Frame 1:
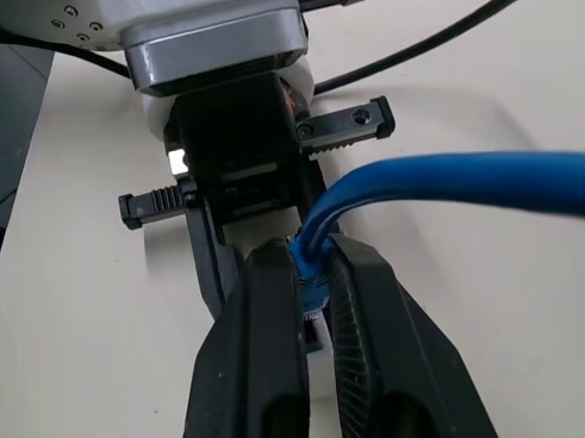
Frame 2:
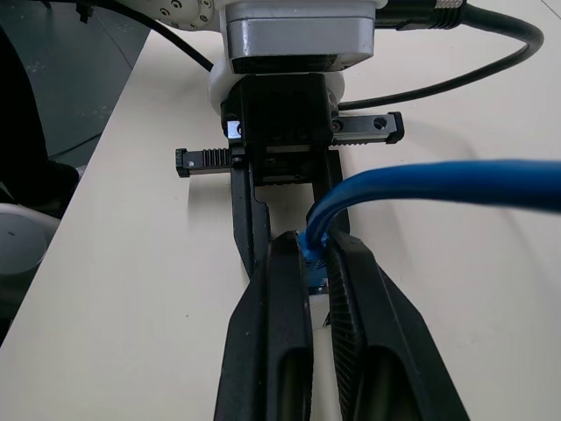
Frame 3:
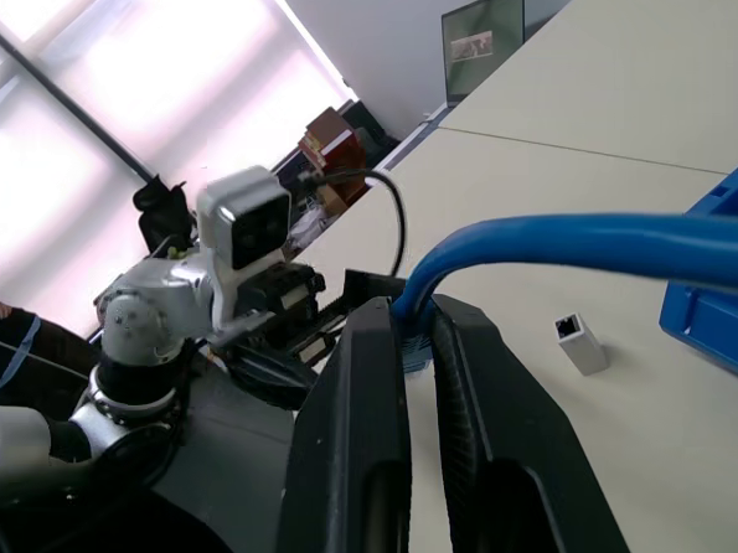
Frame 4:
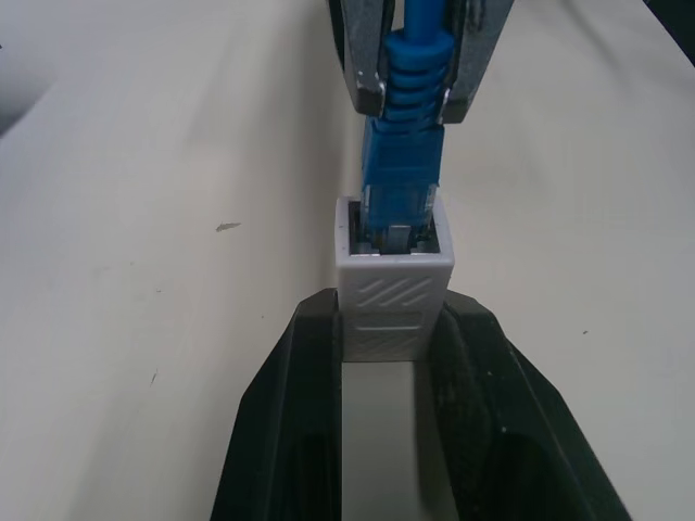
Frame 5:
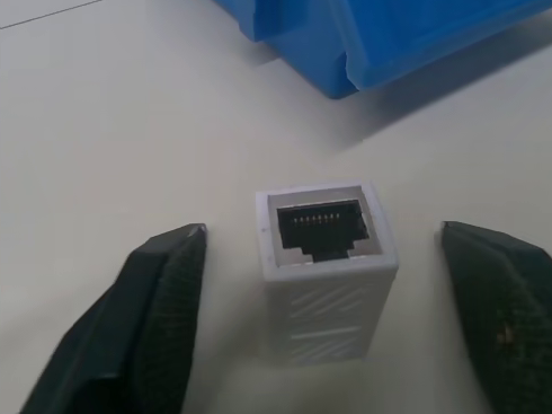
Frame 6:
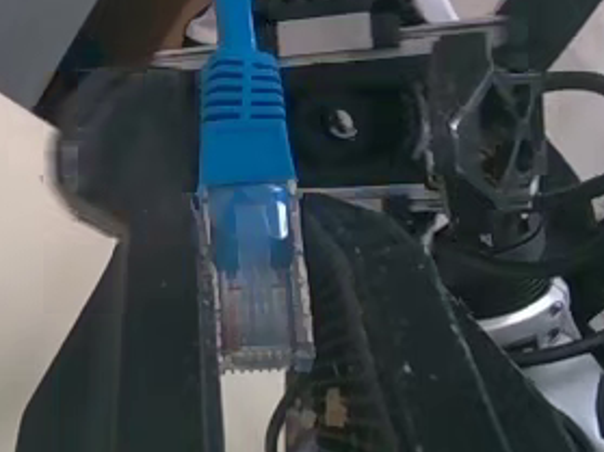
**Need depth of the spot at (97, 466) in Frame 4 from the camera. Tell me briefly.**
Somewhere near 85 mm.

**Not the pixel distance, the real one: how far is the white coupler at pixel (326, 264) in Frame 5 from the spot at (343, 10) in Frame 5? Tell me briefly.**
Around 57 mm, point to point.

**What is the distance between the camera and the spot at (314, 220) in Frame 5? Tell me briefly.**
83 mm from the camera.

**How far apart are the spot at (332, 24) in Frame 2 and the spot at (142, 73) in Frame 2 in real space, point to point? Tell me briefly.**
Estimated: 194 mm.

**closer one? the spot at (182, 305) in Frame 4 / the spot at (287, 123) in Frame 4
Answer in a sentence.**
The spot at (182, 305) in Frame 4 is closer.

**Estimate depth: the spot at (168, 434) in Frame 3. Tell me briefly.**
Close to 383 mm.

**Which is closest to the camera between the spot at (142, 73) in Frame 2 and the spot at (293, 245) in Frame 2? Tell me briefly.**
Should be the spot at (293, 245) in Frame 2.

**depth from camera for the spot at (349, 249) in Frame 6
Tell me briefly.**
Approximately 84 mm.

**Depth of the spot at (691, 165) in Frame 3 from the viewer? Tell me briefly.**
About 389 mm from the camera.

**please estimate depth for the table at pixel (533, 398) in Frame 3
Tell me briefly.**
Roughly 68 mm.

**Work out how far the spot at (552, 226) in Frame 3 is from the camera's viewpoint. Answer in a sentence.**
That's 61 mm.

